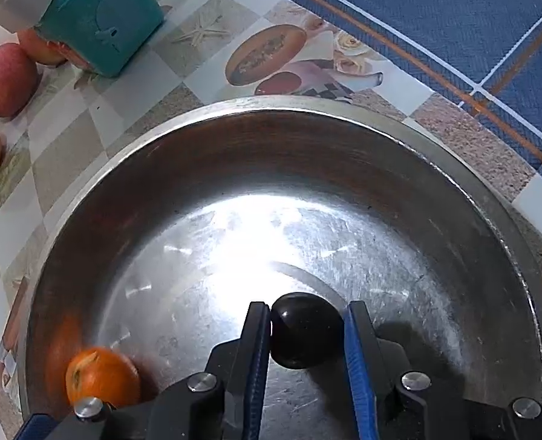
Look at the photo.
distance the surface at <340, 154> to the surface at <0, 326>	261 mm
greater camera distance (the surface at <114, 91>, the surface at <340, 154>)	the surface at <114, 91>
the surface at <137, 428> to the surface at <387, 394> dist	56 mm
the surface at <387, 394> distance to camera	73 mm
depth to the surface at <137, 428>	68 mm
the surface at <0, 326> z distance from camera	213 mm
the surface at <146, 325> depth	170 mm
the surface at <209, 42> depth from viewpoint	224 mm
